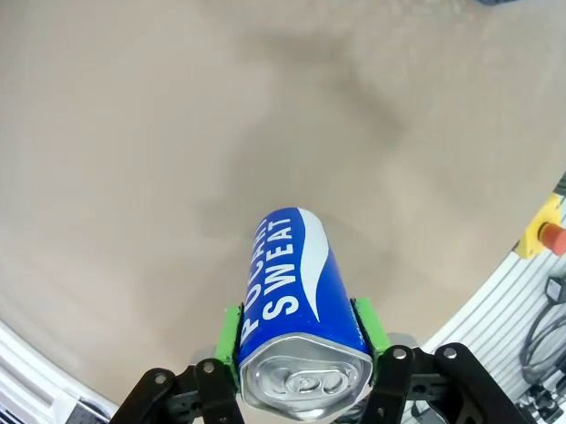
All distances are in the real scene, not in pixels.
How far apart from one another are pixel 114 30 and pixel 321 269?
0.741ft

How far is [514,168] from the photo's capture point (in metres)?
0.24

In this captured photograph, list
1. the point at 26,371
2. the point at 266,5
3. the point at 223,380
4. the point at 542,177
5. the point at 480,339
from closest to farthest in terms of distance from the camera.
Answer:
1. the point at 223,380
2. the point at 266,5
3. the point at 542,177
4. the point at 26,371
5. the point at 480,339

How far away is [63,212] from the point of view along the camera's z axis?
0.25 m

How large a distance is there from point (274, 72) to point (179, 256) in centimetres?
16.3

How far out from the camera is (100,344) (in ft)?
0.96

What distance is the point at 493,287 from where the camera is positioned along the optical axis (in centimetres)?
44.1

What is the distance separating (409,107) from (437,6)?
0.09 meters

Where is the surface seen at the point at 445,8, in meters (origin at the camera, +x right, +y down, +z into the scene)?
(0.127, -0.160, 0.202)

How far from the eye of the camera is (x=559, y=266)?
435 mm

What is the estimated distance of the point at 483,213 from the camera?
25.8cm

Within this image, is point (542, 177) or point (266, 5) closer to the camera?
point (266, 5)

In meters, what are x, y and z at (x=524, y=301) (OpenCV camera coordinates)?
(0.424, 0.156, 0.455)

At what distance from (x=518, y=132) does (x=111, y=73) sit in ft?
1.12

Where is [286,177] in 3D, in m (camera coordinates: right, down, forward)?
(0.003, -0.026, 0.244)

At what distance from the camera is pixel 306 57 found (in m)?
0.22

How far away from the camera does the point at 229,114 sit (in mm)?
228

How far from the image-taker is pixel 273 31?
0.21 metres

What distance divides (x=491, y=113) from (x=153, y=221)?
29.2 centimetres

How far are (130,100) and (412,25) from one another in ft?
0.72

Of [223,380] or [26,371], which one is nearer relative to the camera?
[223,380]

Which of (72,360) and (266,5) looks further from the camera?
(72,360)

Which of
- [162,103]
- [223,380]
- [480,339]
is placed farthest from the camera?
[480,339]
